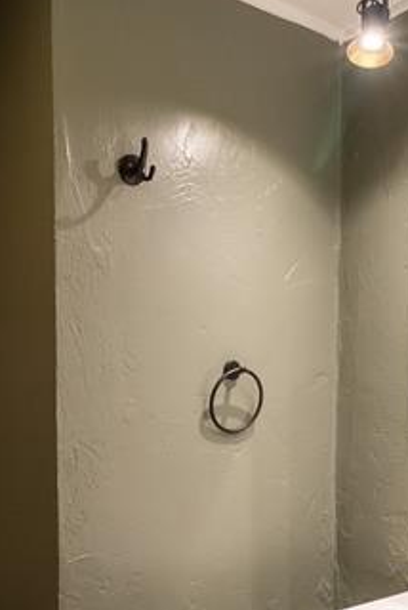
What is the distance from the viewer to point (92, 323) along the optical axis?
4.93 feet

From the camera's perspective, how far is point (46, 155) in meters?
1.54

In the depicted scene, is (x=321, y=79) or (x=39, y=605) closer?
(x=39, y=605)

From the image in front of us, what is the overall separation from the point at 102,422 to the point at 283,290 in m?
0.64

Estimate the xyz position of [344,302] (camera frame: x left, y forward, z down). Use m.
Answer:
(-0.39, 2.00, 0.01)

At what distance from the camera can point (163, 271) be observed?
5.37 ft

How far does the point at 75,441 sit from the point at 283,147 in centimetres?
96

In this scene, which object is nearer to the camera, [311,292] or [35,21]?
[35,21]

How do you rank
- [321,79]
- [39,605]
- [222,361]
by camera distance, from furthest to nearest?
[321,79], [222,361], [39,605]

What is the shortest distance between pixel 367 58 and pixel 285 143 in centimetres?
36

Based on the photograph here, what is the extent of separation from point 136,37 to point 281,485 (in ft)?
3.61

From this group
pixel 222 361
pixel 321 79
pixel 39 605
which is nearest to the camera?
pixel 39 605

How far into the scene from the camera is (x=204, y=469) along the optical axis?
164 cm

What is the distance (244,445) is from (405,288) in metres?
0.57

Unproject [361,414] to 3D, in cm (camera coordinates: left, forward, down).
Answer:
(-43, 189, 31)

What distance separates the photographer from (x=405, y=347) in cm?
181

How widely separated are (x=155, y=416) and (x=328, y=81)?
3.53 ft

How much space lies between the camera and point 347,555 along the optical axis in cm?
186

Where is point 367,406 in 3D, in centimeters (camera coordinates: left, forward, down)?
(-45, 188, 28)

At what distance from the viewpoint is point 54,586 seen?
1387mm

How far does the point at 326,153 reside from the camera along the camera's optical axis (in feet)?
6.70

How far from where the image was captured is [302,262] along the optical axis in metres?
1.93

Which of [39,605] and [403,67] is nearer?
[39,605]
